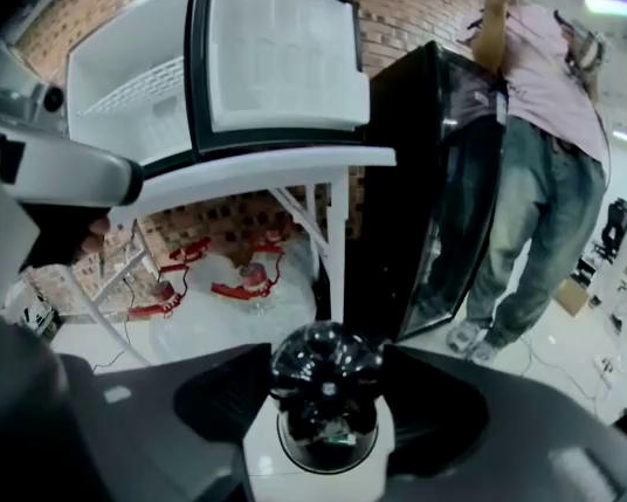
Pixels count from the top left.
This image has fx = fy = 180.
I need to know which is nearer the camera, point [417, 284] or the desk seen at [276, 163]. desk seen at [276, 163]
Point [419, 290] is how far from the camera, in mm? Digits only. 533
Say which is more distant from the camera: point [291, 396] or point [453, 177]. point [453, 177]
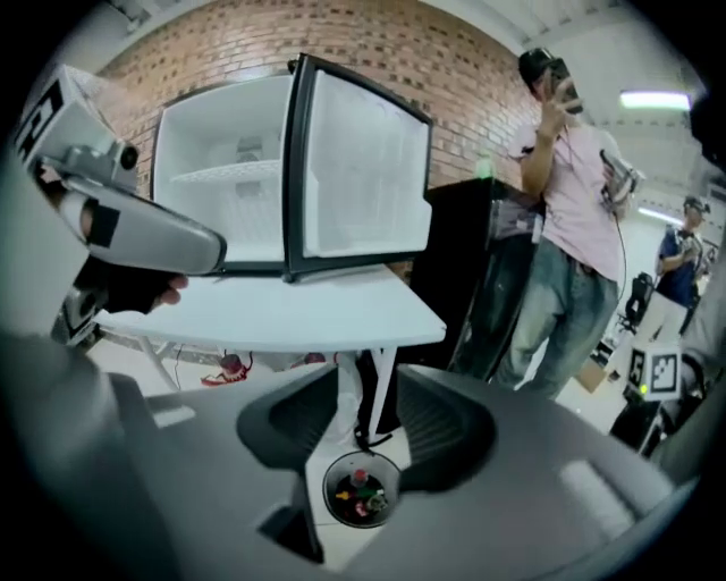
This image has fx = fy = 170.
I need to know which is nearer the camera, point [213, 335] or point [219, 188]. point [213, 335]
Point [245, 369] is how far from the camera, in mm? Digits only. 433
